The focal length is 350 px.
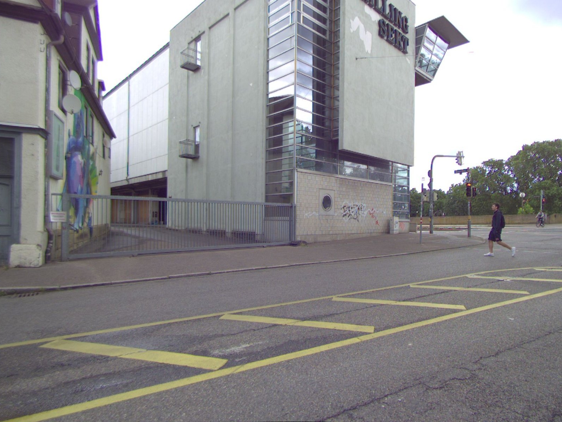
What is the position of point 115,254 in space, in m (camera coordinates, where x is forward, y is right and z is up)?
(11.79, -5.51, -1.40)

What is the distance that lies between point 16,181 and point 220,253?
6127 mm

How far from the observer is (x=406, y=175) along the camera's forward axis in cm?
2548

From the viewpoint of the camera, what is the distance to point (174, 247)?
43.0 ft

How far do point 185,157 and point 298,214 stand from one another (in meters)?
12.0

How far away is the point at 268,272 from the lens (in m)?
9.03

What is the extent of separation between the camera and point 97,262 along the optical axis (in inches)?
406

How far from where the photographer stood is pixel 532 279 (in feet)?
24.2

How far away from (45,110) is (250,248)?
26.6ft

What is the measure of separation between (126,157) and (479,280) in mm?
39037

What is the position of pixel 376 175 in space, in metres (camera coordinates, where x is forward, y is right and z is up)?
(22.84, 6.36, 2.26)

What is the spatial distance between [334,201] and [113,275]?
1339cm

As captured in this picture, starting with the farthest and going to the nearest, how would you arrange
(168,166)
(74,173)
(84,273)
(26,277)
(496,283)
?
1. (168,166)
2. (74,173)
3. (84,273)
4. (26,277)
5. (496,283)

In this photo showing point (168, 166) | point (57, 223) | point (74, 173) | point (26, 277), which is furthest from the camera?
point (168, 166)

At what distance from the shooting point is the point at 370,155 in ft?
71.4

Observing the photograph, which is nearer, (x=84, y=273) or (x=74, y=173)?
(x=84, y=273)

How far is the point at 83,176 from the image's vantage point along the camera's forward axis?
53.0ft

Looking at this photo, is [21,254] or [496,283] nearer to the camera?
[496,283]

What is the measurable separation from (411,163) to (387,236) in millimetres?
7048

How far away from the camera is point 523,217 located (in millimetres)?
41979

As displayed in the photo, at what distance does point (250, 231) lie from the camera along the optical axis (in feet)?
64.7

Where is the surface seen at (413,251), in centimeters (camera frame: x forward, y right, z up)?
(1353, 529, -155)

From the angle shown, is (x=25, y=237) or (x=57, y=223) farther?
(x=57, y=223)
